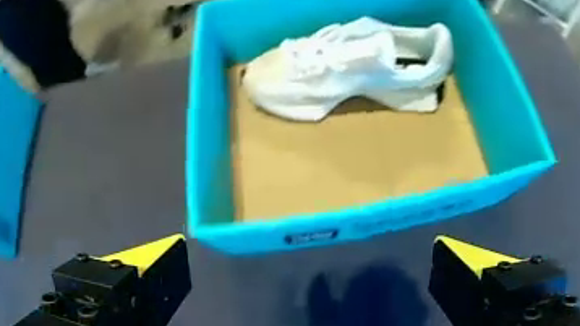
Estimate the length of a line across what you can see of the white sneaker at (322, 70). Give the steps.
True size: about 28.0 cm
Edges: (241, 77), (453, 60)
Size in pixels = sqrt((453 - 241)^2 + (77 - 60)^2) = 213 px
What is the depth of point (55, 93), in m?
0.544
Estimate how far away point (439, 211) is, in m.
0.352
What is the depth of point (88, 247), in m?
0.400
